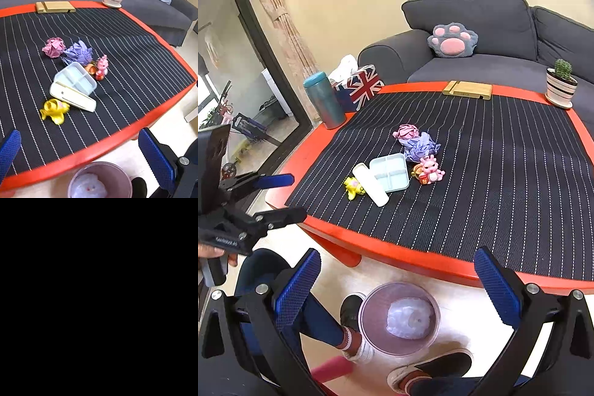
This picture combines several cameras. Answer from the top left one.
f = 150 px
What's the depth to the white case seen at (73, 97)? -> 210 millimeters
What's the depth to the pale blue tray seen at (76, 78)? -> 240 millimeters
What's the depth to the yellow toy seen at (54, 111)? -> 192 millimeters
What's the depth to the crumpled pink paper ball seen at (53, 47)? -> 261 millimeters
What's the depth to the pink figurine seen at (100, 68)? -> 255 millimeters
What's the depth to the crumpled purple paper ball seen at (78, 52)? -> 261 millimeters
